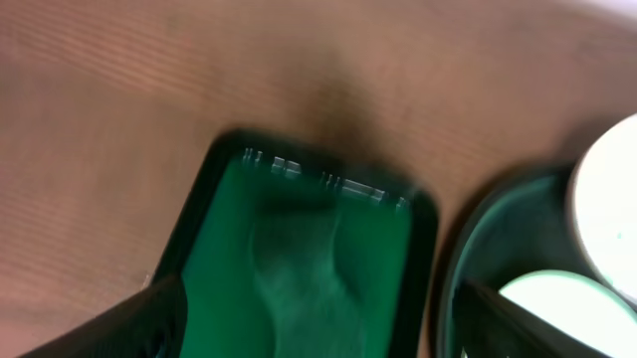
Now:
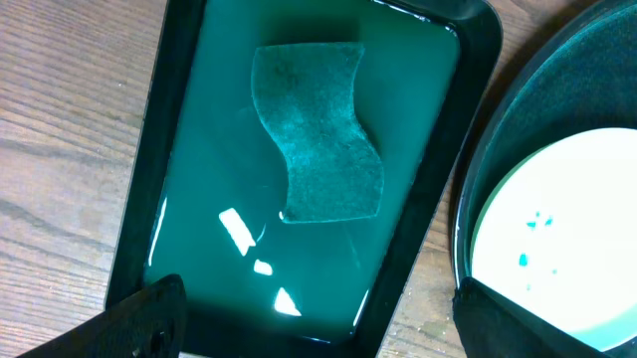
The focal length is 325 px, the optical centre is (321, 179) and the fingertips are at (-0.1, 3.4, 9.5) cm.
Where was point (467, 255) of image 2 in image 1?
out of view
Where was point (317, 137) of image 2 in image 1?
[302, 292]
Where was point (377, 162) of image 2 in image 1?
[356, 315]
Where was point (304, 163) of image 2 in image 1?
[291, 316]
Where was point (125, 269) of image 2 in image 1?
out of view
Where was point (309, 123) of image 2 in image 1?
[296, 279]
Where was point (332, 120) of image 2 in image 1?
[316, 277]
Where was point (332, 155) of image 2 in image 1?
[316, 309]
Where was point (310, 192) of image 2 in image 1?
[297, 345]
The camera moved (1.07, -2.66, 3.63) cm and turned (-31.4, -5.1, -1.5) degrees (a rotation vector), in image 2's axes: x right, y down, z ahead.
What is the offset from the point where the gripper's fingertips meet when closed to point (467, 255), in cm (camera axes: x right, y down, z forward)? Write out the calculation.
In image 1: out of view, so can't triangulate
Depth ~ 25.0 cm
Right of the camera = (x - centre x) * depth / focal length = (467 - 321) * 25.0 / 325 = 11.2 cm
Down from the camera = (y - centre y) * depth / focal length = (255 - 179) * 25.0 / 325 = 5.8 cm
From the fingertips = (right, down, depth) - fingertips = (11.2, 5.8, 25.0) - (-0.1, 3.4, 9.5) = (11.3, 2.4, 15.5) cm
Between the fingers? no
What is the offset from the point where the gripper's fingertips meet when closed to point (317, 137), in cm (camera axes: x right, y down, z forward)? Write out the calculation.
In image 1: (302, 292)
Lens distortion: small
With the camera's turn undone = (302, 292) rotated by (31.4, 5.1, 1.5) degrees = (331, 108)
Shift in y = 108 - 137 = -29 px
Pixels from centre = 108 - 179 = -71 px
Depth = (focal length * move down - pixels from centre * move ahead) / shift = (325 * (-2.66) - (-71) * 3.63) / (-29) = (-864.5 - (-257.73)) / (-29) = -606.77 / (-29) = 20.9 cm
Right of the camera = (x - centre x) * depth / focal length = (317 - 321) * 20.9 / 325 = -0.3 cm
Down from the camera = (y - centre y) * depth / focal length = (137 - 179) * 20.9 / 325 = -2.7 cm
From the fingertips = (right, down, depth) - fingertips = (-0.3, -2.7, 20.9) - (-0.1, 3.4, 9.5) = (-0.2, -6.1, 11.4) cm
Between the fingers? no
